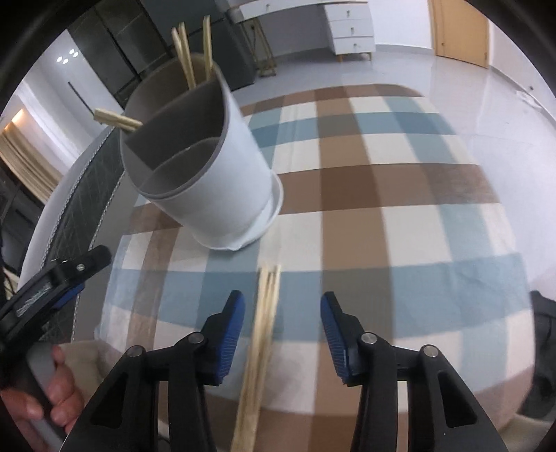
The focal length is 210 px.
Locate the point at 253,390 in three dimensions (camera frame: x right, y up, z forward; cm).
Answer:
(-2.6, -13.0, 15.2)

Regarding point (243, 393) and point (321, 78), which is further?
point (321, 78)

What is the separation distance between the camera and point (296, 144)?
282 millimetres

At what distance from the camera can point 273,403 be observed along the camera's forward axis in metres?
0.143

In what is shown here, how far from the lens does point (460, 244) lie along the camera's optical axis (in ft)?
0.512

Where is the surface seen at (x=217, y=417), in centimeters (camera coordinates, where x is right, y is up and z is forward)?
(-6.3, -16.7, 14.5)

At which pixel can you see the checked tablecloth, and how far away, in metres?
[400, 195], 0.200 metres

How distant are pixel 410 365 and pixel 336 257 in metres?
0.132

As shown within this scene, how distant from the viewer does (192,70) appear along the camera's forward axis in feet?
0.423

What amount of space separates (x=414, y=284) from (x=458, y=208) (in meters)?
0.105

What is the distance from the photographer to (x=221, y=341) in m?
0.078

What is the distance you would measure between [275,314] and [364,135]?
0.254 m

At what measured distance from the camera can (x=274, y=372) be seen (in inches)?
6.19

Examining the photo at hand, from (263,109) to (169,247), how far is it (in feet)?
1.029

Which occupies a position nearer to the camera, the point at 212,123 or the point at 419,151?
the point at 212,123

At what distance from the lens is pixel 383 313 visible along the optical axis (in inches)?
6.13

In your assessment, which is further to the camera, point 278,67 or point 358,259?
point 278,67

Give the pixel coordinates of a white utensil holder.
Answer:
(222,181)

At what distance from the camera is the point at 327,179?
0.772ft
